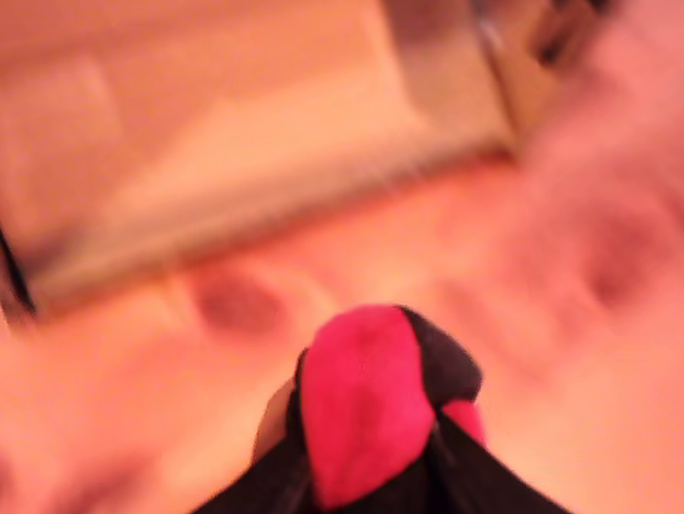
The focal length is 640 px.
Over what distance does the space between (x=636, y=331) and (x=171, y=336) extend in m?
0.12

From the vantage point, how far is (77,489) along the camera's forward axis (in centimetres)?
13.7

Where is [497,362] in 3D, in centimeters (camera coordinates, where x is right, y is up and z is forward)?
(3.9, -2.7, 16.0)

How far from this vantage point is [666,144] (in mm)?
201

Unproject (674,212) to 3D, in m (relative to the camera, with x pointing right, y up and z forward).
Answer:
(0.097, 0.013, 0.189)

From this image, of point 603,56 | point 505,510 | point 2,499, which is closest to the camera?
point 505,510

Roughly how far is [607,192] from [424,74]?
2.54 inches

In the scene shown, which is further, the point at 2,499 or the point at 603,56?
the point at 603,56

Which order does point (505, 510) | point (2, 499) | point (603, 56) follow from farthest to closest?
point (603, 56) > point (2, 499) > point (505, 510)

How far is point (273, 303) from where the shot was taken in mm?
162

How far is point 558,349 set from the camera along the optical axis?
0.16m

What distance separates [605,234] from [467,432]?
9.6 cm

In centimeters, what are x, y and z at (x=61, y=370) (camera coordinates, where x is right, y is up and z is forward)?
(-6.5, -2.6, 14.9)

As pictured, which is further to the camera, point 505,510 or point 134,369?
point 134,369

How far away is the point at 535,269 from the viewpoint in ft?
0.57

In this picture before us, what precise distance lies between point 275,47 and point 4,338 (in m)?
0.10

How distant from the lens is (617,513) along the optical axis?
0.476ft

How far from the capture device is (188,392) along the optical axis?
15.0cm

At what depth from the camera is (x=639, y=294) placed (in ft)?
0.57

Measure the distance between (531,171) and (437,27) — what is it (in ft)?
0.16

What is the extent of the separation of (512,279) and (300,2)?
3.63 inches

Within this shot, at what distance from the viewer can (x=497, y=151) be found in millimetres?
193
